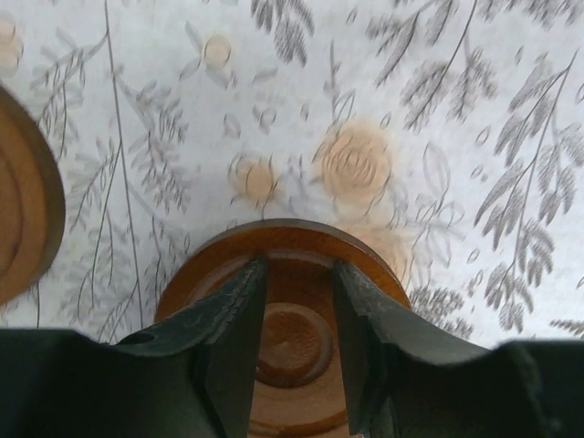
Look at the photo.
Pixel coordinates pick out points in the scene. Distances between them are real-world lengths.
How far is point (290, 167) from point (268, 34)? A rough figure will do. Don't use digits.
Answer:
Five centimetres.
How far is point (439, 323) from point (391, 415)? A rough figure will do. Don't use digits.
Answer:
Eleven centimetres.
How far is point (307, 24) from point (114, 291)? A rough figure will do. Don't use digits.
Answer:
Thirteen centimetres.
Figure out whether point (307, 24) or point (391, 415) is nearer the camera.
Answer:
Point (391, 415).
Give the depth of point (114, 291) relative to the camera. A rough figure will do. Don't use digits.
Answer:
Seventeen centimetres.
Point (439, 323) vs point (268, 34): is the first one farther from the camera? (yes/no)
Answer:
Yes.
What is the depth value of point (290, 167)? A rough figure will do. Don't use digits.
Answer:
Fifteen centimetres.
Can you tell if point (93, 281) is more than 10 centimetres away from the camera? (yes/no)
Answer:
Yes.
